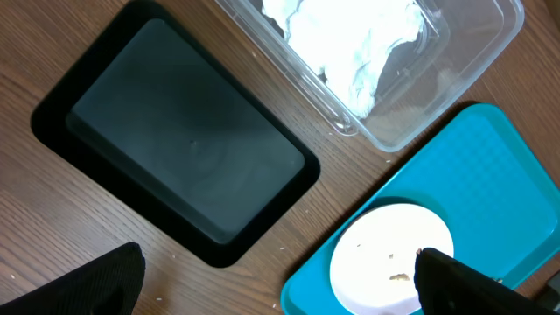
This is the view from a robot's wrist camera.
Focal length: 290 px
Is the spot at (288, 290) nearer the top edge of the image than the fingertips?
No.

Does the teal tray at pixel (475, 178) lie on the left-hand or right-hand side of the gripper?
Pretty sure it's right.

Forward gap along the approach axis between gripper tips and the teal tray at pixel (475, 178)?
About 290 mm, forward only.

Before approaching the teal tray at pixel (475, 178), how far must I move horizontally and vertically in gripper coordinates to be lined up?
The gripper should go 285 mm to the right and 136 mm down.

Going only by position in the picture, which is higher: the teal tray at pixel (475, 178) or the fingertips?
In the picture, the teal tray at pixel (475, 178) appears higher than the fingertips.

